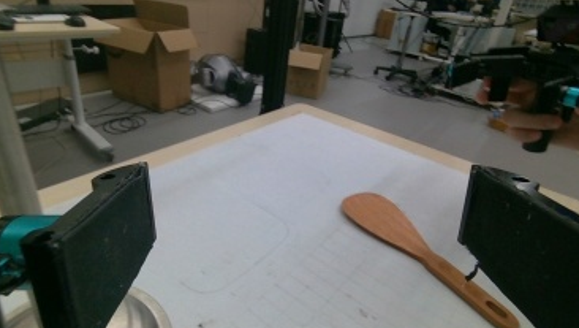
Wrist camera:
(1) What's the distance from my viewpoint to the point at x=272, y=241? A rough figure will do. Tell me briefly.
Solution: It's about 0.4 m away.
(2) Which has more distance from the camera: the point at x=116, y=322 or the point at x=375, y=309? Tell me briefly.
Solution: The farther one is the point at x=375, y=309.
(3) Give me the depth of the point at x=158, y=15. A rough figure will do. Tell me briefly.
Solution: Estimated at 2.3 m.
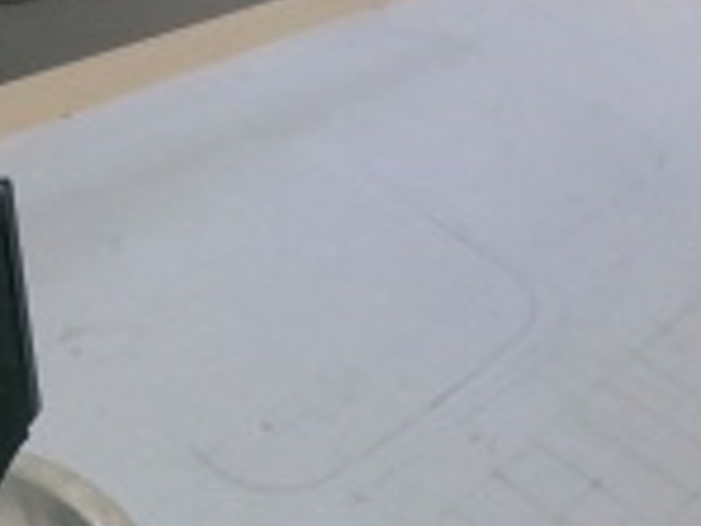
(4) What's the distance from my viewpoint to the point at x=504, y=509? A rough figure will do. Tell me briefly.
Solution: It's about 0.3 m away.
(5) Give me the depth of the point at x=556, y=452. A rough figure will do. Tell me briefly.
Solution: Estimated at 0.3 m.
